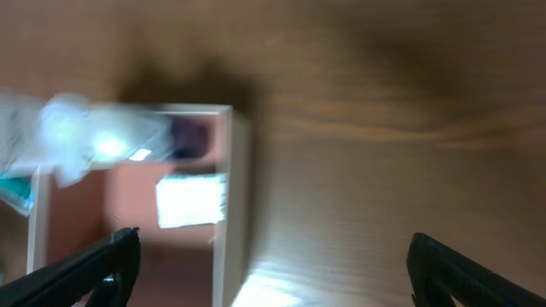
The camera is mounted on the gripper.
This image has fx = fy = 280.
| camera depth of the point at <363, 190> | 12.0 inches |
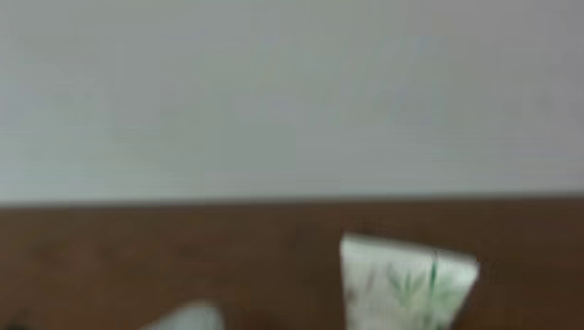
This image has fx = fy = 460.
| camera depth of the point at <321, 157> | 24.1 inches |
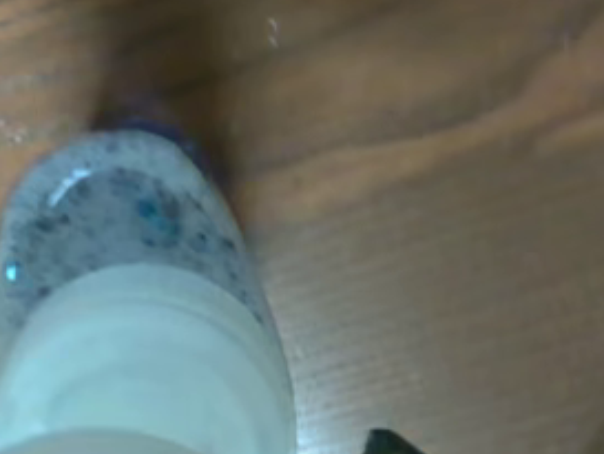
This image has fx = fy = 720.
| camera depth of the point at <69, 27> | 7.8 inches |
